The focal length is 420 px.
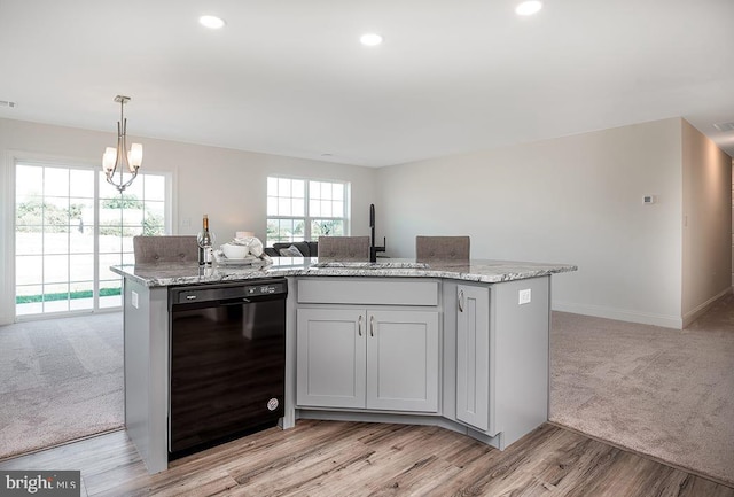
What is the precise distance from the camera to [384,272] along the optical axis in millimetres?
2252

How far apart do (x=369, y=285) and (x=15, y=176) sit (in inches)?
197

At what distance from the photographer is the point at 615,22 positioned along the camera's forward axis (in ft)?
8.28

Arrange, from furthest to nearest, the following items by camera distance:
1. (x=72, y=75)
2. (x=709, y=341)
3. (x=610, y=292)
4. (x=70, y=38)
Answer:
(x=610, y=292), (x=709, y=341), (x=72, y=75), (x=70, y=38)

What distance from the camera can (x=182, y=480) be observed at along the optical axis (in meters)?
1.84

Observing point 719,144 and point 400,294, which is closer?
point 400,294

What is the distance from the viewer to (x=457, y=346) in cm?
220

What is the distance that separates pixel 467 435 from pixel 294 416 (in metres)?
0.96

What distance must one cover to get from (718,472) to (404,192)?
21.5 feet

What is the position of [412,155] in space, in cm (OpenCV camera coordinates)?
(77, -158, 714)

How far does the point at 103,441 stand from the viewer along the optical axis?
86.4 inches

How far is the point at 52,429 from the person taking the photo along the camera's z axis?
2.29m

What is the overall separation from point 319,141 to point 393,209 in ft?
8.76

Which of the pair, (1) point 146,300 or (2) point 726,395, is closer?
(1) point 146,300

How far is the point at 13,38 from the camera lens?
2.81m

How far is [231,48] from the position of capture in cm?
293

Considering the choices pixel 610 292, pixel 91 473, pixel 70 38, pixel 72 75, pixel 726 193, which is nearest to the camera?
pixel 91 473

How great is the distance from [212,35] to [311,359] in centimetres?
215

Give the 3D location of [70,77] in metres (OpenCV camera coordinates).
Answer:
(-2.48, -1.43, 3.51)

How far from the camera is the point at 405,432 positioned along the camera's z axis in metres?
2.30

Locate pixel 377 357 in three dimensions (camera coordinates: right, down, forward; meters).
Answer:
(0.06, 0.60, 2.30)

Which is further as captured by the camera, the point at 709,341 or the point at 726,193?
the point at 726,193

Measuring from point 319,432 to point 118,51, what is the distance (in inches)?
115
